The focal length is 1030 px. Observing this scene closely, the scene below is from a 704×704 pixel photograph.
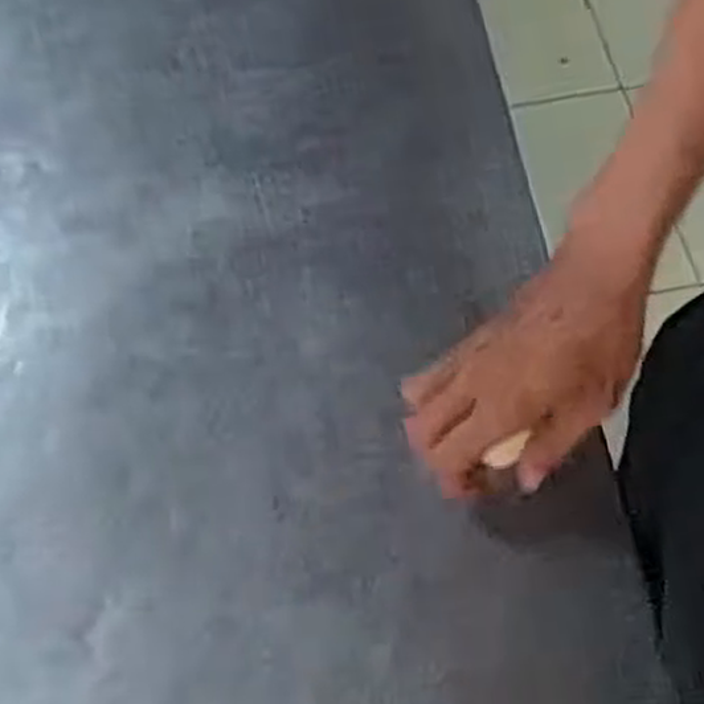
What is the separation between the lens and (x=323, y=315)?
2.143ft

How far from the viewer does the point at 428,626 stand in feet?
1.80

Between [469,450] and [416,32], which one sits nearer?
[469,450]

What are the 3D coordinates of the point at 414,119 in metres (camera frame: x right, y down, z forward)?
(0.044, -0.162, 0.707)

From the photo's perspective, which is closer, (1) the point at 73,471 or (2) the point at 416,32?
(1) the point at 73,471

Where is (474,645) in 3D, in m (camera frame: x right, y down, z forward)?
(0.063, 0.150, 0.543)

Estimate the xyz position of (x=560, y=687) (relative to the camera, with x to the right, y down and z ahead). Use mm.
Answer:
(105, 167, 530)

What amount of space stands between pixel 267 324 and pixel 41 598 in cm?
20.3

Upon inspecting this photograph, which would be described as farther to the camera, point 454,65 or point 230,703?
point 454,65

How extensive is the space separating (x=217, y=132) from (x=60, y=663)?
0.35m

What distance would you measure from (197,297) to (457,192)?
0.19m

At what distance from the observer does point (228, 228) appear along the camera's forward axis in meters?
0.67

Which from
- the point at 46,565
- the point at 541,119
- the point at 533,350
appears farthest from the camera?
the point at 541,119

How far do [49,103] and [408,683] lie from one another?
45.1 centimetres

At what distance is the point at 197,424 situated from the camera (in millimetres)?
614

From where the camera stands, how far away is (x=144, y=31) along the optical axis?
2.422 feet

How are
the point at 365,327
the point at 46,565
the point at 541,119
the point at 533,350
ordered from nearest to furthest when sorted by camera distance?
the point at 533,350 → the point at 46,565 → the point at 365,327 → the point at 541,119

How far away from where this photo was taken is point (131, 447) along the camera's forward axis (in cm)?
60.6

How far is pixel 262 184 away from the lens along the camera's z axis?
0.68m

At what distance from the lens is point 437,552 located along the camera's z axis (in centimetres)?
56.8

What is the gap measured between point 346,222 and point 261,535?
0.704 feet

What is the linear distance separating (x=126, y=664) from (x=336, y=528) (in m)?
0.13

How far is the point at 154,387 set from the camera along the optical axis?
2.039 ft
